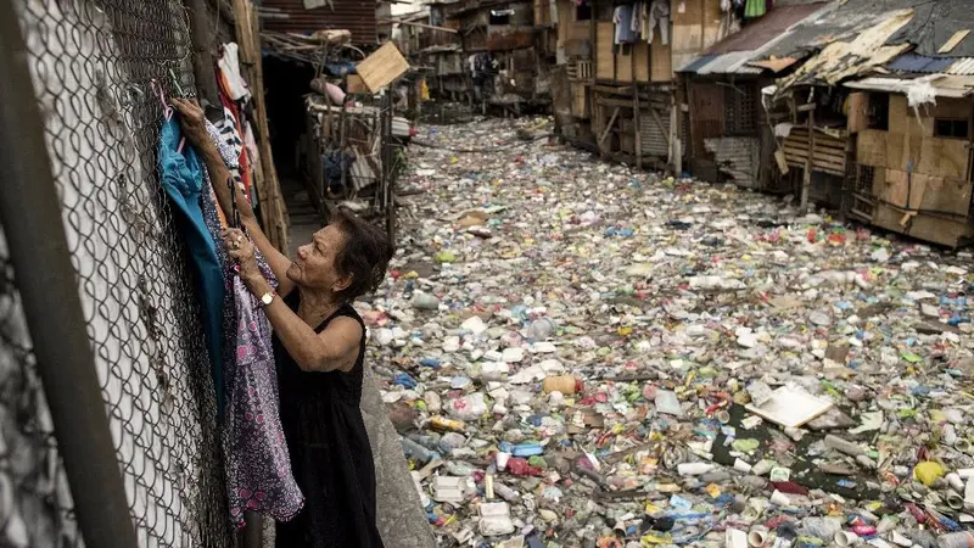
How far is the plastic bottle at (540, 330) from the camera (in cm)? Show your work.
Edge pixels: (525, 328), (555, 328)
Actual span ~ 30.8 cm
Apparent span = 555 - 525 = 30 px
Focal length ~ 690 px
Depth = focal length * actual span / apparent span = 690 * 30.8 / 30 = 708.4 cm
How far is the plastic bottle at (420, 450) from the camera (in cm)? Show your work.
Edge pixels: (400, 438), (439, 458)
Actual span ~ 30.4 cm
Apparent span = sqrt((439 - 400)**2 + (458 - 438)**2) = 44 px
Depth = focal length * actual span / apparent span = 690 * 30.4 / 44 = 476.7 cm
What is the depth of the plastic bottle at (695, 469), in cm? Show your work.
Edge pixels: (676, 469), (714, 467)
Actual span ~ 25.7 cm
Apparent span = sqrt((714 - 676)**2 + (469 - 467)**2) = 38 px
Depth = focal length * actual span / apparent span = 690 * 25.7 / 38 = 466.7 cm
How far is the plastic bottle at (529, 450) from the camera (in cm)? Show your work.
Edge pixels: (510, 450), (543, 449)
Actual span ~ 23.7 cm
Apparent span = sqrt((543 - 510)**2 + (450 - 449)**2) = 33 px
Depth = focal length * actual span / apparent span = 690 * 23.7 / 33 = 495.5 cm
